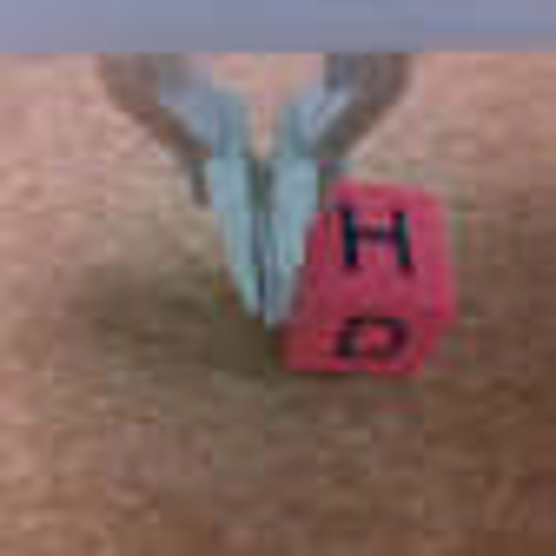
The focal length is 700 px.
Distance from camera: which is greater, the spot at (407,433) or the spot at (360,254)? the spot at (360,254)
Estimate, in the real 3D scene, the distance from the spot at (23,162) to the spot at (347,466). 0.141 metres
The spot at (387,486) vs the spot at (512,268): is the first one farther from the camera? Answer yes or no. no
What is the distance between the camera and the spot at (413,155)? 0.227 metres
I'd like to know which is nearer the camera: the spot at (347,466) or the spot at (23,162). the spot at (347,466)
